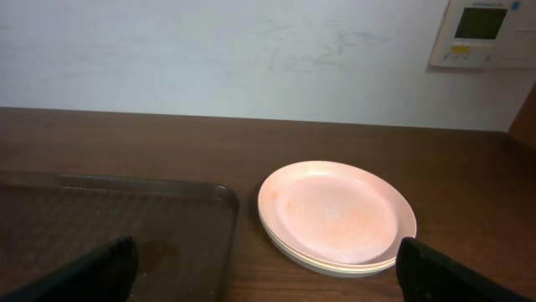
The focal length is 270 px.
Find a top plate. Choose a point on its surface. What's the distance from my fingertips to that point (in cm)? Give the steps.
Where the fingertips would meet: pixel (265, 249), depth ≈ 9.5 cm
Top plate: pixel (336, 216), depth ≈ 34.9 cm
Forward = object depth - fingertip depth = 34.9 - 9.5 = 25.4 cm
Right of the fingertips ≈ 9.1 cm
Down from the fingertips ≈ 5.0 cm
Total distance = sqrt(forward^2 + right^2 + down^2) = sqrt(25.4^2 + 9.1^2 + 5.0^2) = 27.4 cm
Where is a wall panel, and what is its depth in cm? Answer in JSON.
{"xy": [484, 31], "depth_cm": 52.5}
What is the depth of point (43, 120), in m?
0.571
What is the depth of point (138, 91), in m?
0.603
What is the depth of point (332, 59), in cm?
56.0
